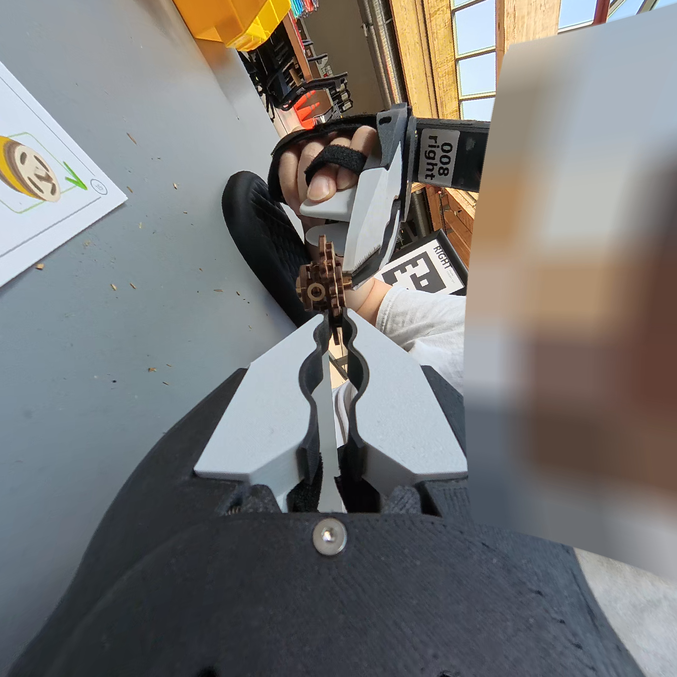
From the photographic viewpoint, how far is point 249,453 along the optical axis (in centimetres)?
6.8

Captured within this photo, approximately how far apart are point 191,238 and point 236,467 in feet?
0.51

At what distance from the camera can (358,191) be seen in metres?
0.16

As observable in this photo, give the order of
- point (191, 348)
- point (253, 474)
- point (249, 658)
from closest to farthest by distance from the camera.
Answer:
1. point (249, 658)
2. point (253, 474)
3. point (191, 348)

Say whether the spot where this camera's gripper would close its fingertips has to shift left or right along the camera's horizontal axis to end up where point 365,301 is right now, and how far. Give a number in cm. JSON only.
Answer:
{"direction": "right", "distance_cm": 4.3}

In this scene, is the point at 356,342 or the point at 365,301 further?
the point at 365,301

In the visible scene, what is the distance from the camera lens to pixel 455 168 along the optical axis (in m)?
0.23

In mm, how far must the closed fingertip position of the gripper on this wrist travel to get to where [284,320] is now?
122

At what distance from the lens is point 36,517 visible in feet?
0.23

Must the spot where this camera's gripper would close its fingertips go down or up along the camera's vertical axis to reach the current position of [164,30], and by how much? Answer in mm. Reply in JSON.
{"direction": "up", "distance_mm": 241}

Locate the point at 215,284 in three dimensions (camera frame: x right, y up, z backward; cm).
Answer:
(-7.8, 3.4, -17.9)

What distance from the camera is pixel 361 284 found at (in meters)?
0.16

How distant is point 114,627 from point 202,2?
44.0 centimetres

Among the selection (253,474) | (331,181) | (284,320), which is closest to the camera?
(253,474)

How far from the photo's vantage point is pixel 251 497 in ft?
0.20

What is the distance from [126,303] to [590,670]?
0.507ft

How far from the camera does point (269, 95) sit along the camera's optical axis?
8.188 feet

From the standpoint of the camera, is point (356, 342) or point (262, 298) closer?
point (356, 342)

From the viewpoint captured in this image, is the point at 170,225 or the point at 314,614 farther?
the point at 170,225

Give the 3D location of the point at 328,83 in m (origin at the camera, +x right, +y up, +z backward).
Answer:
(-0.085, 2.166, -2.415)

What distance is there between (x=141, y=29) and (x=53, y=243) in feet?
0.72

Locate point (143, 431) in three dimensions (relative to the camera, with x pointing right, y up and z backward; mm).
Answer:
(-72, -34, -105)

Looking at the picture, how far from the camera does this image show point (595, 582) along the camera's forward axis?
8.65 inches

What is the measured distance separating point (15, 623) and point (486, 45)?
730.6 centimetres

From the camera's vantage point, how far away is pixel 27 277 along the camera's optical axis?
87 mm

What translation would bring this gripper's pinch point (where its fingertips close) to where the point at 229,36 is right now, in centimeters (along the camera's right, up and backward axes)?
(-10.9, 29.0, -13.4)

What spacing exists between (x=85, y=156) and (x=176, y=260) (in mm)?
52
